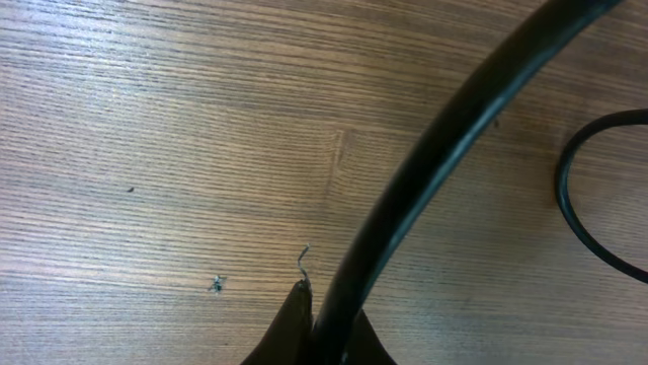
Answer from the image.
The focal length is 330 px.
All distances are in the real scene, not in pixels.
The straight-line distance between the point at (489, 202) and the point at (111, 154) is 0.19 m.
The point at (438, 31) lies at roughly 0.15 m from the camera.
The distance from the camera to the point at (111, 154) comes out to 0.15 m.
